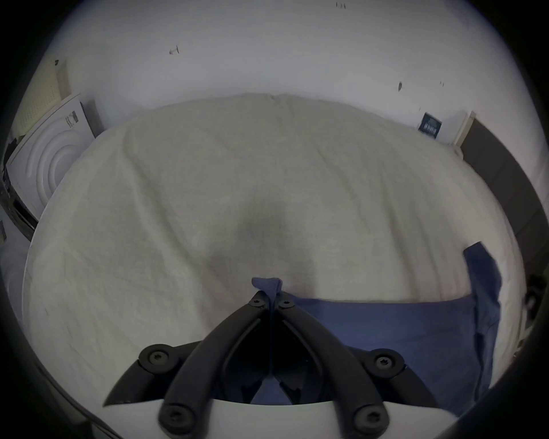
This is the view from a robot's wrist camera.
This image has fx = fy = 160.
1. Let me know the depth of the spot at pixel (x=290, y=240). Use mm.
159
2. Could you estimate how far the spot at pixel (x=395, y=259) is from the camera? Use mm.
150
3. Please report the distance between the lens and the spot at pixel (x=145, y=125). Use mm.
364
